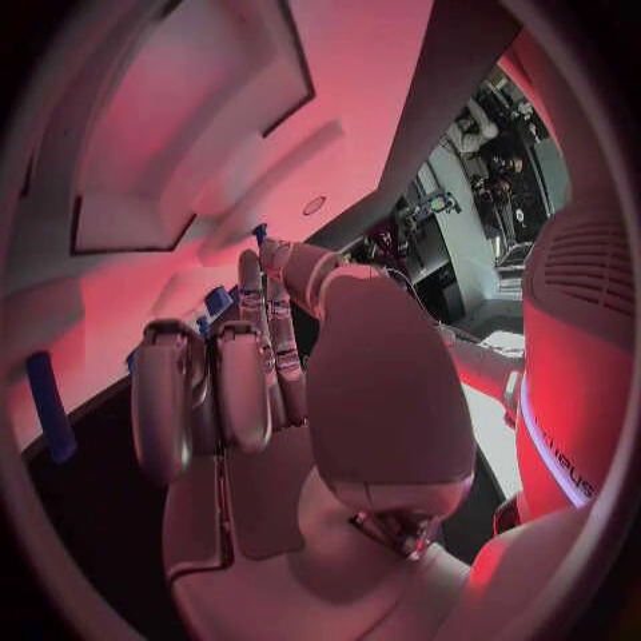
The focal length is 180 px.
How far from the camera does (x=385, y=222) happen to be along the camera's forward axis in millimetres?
536

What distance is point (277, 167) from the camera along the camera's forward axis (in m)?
0.078

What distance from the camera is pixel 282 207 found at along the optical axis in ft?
0.383

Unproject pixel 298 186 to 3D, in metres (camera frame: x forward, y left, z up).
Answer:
(0.105, 0.011, 0.070)

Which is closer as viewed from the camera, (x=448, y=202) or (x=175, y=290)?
(x=175, y=290)

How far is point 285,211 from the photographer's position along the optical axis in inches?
4.88

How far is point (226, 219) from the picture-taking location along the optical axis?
0.090 meters

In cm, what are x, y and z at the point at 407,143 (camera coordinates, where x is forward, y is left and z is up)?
(13.2, -9.2, 14.2)

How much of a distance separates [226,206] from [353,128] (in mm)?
82

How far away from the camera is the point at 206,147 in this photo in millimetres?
33

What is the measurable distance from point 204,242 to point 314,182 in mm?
81

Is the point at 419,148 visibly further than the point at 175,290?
Yes

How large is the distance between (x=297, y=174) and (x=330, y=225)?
17.1cm

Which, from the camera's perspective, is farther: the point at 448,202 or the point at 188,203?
the point at 448,202

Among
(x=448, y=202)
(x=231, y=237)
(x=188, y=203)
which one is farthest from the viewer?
(x=448, y=202)

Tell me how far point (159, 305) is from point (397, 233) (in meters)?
0.607

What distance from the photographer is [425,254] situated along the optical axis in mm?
1207

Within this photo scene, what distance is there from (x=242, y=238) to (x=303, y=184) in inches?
2.09

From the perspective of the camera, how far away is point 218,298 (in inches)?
6.26

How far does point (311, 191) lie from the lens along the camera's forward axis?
0.400 feet

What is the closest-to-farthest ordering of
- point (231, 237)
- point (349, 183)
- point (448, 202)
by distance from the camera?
point (231, 237) < point (349, 183) < point (448, 202)

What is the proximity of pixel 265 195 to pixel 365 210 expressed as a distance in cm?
25.5

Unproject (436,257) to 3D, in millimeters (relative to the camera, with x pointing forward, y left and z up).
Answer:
(1202, -950, 399)
